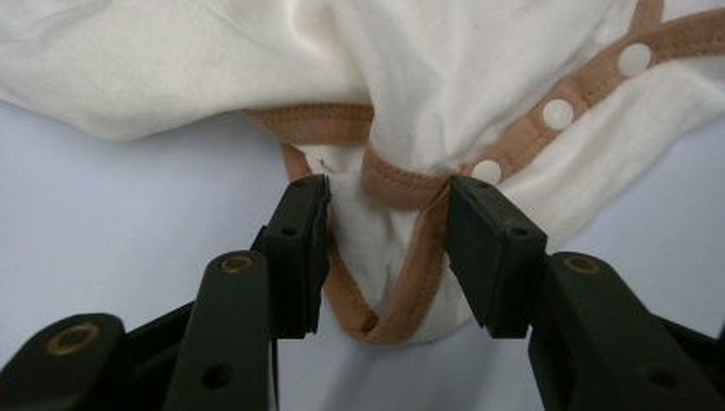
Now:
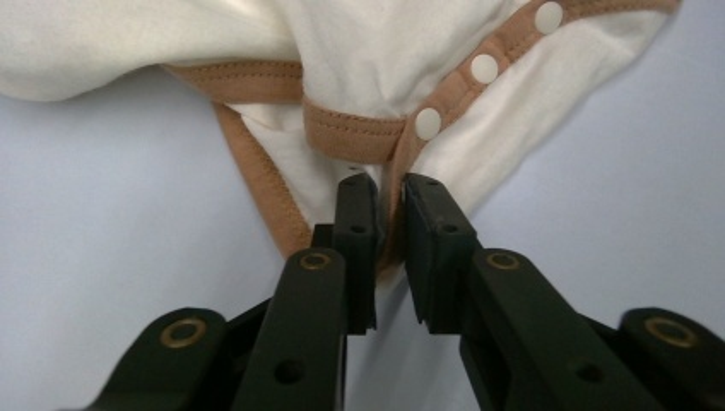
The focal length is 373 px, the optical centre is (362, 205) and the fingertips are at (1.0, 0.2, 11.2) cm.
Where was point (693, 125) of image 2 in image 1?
out of view
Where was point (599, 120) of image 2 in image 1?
[686, 171]
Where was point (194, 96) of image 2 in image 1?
[265, 137]
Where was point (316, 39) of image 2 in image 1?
[390, 93]
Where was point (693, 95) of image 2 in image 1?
out of view
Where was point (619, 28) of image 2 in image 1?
[718, 71]
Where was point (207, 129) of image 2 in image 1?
[274, 166]
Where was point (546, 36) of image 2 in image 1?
[630, 79]
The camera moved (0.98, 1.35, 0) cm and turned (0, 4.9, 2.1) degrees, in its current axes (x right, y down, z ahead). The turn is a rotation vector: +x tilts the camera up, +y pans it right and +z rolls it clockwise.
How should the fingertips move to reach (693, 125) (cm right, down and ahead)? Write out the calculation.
Match in image 1: out of view, so can't triangulate
Depth by eye ≈ 11.7 cm
Right of the camera = (x - centre x) × depth / focal length = (693 - 362) × 11.7 / 373 = 10.4 cm
Down from the camera = (y - centre y) × depth / focal length = (125 - 205) × 11.7 / 373 = -2.5 cm
From the fingertips = (right, down, depth) - fingertips = (10.4, -2.5, 11.7) - (1.0, 0.2, 11.2) = (9.4, -2.7, 0.5) cm
Would the fingertips close on that exact spot? no
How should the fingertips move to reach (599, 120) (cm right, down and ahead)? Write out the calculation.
Match in image 1: (686, 171)
Lens distortion: small
With the camera's turn undone = (686, 171) rotated by (0, -4.9, -2.1) degrees = (632, 163)
Shift in y = 163 - 120 = 43 px
Pixels from centre = 163 - 205 = -42 px
Depth = (focal length × move down - pixels from centre × move ahead) / shift = (373 × 1.35 - (-42) × 0) / 43 = (503.55 - 0) / 43 = 503.55 / 43 = 11.7 cm
Right of the camera = (x - centre x) × depth / focal length = (599 - 362) × 11.7 / 373 = 7.4 cm
Down from the camera = (y - centre y) × depth / focal length = (120 - 205) × 11.7 / 373 = -2.7 cm
From the fingertips = (right, down, depth) - fingertips = (7.4, -2.7, 11.7) - (1.0, 0.2, 11.2) = (6.4, -2.9, 0.5) cm
Would the fingertips close on that exact spot? no
